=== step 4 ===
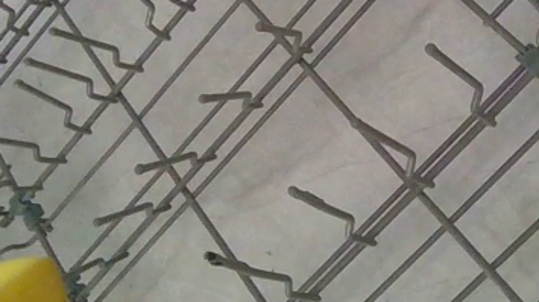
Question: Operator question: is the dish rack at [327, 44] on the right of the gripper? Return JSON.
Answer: {"result": false}

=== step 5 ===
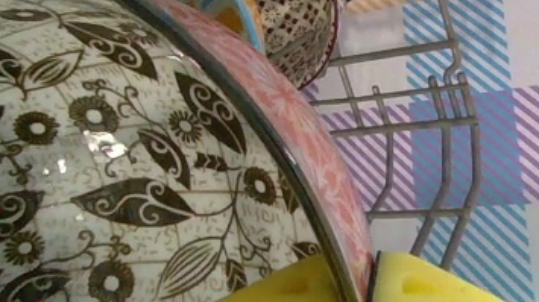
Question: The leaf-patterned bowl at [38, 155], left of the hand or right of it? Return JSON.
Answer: {"result": "left"}

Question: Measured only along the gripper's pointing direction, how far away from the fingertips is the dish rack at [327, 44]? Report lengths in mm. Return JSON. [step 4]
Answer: {"result_mm": 281}

